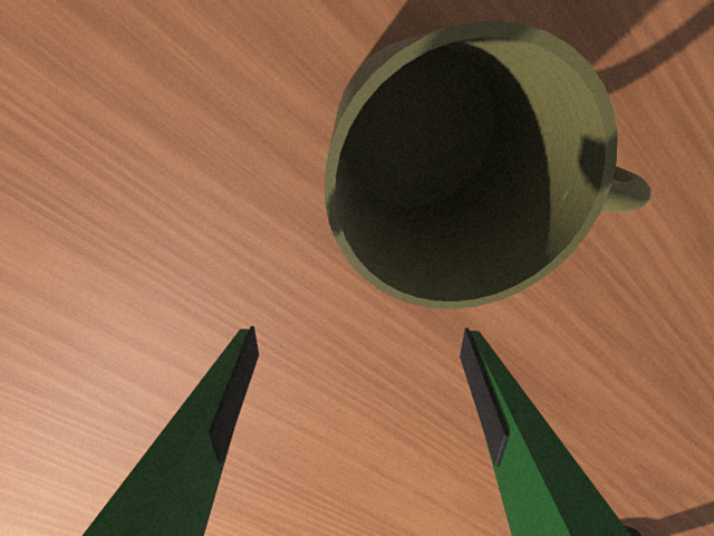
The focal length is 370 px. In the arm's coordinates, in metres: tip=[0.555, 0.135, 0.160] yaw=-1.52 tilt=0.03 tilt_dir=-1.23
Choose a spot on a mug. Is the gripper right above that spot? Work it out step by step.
Mug: at (472, 163)
Where the gripper would land: (354, 199)
Gap right in the picture ≈ 0.059 m
Gap up in the picture ≈ 0.020 m
Picture right, in the arm's axes = (cos(yaw), sin(yaw)) = (cos(-1.52), sin(-1.52)) = (0.051, -0.999)
Picture up, in the arm's axes = (-sin(yaw), cos(yaw)) = (0.999, 0.051)
Move = gap right * picture right + gap up * picture up = 0.059 * (0.051, -0.999) + 0.020 * (0.999, 0.051) = (0.023, -0.058) m
Goal = tip + move = (0.555, 0.135) + (0.023, -0.058) = (0.578, 0.077) m
Distance to move = sqrt(0.023^2 + (-0.058)^2) = 0.062 m
Lined up (within 0.02 m)? 0.062 >= 0.02, so no
